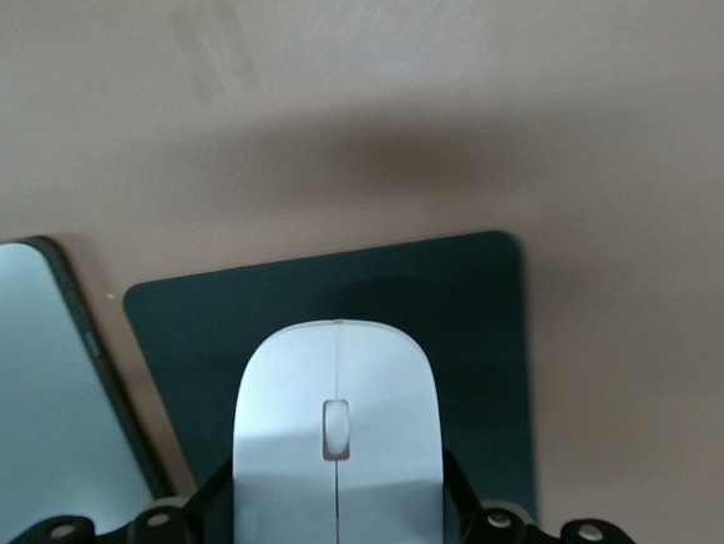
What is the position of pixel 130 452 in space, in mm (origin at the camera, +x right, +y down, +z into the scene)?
(-109, 85, 226)

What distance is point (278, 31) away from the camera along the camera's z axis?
16.4 cm

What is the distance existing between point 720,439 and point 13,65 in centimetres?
32.3

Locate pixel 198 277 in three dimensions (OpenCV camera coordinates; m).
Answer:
(-0.066, 0.002, 0.198)

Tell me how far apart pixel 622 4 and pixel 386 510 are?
17.0 centimetres

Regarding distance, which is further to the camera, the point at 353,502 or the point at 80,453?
the point at 80,453

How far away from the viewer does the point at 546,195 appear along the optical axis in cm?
17.7

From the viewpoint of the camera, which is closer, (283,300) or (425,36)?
(425,36)

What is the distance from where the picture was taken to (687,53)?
0.515ft

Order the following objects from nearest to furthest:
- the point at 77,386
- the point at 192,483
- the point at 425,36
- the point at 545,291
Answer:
the point at 425,36 < the point at 545,291 < the point at 77,386 < the point at 192,483

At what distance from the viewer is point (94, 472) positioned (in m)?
0.23

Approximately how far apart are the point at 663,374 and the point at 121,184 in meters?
0.23

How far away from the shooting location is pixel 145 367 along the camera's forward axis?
0.710 feet

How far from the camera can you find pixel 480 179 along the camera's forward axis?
177mm

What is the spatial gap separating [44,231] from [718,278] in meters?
0.27

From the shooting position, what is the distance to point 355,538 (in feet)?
0.41

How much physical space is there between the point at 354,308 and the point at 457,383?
0.06 m

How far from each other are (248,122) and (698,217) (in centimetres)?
16.9

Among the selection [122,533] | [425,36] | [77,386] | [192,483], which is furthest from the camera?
[192,483]

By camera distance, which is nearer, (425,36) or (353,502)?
(353,502)

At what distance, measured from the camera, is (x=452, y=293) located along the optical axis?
193mm

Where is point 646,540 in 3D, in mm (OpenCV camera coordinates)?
(144, 136, 235)

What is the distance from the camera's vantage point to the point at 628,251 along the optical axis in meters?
0.18
